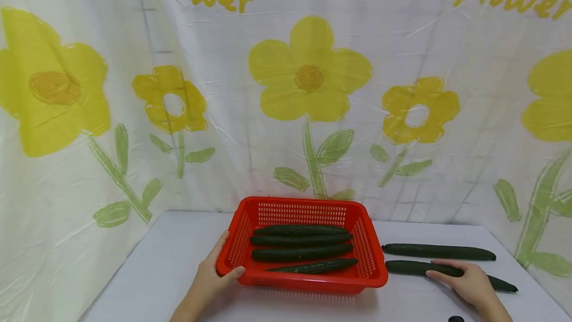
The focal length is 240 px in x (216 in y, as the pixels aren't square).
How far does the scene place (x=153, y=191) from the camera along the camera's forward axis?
0.704 m

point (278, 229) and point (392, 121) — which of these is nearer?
point (392, 121)

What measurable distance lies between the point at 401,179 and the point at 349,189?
0.460 ft

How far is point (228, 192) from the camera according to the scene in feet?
2.434

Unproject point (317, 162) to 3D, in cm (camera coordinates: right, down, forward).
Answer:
(8.8, 0.5, 68.1)

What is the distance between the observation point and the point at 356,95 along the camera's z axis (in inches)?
22.01

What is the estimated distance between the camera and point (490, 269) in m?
0.611

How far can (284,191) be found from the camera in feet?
2.371

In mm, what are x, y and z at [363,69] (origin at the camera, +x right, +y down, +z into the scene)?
(168, -218, 526)

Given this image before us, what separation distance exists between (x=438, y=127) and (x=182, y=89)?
621 mm

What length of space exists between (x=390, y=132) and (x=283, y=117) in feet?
0.880

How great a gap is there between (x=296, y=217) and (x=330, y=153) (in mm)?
219

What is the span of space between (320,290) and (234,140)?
0.434 metres

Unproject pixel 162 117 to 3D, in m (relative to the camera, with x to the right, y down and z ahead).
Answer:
(-0.307, -0.121, 0.594)

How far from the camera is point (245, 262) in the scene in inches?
23.74

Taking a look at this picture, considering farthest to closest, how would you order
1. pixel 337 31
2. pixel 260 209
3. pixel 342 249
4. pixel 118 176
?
pixel 260 209 > pixel 342 249 > pixel 118 176 > pixel 337 31

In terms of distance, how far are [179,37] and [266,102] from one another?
23.1cm

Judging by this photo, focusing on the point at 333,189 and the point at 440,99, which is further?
the point at 333,189

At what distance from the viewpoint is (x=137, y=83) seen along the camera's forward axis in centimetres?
54.6

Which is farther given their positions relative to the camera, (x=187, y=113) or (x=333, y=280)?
(x=187, y=113)

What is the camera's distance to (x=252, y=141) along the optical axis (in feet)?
2.089

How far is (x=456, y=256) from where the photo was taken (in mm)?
651

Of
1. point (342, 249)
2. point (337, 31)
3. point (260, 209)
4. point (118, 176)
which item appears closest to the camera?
point (337, 31)
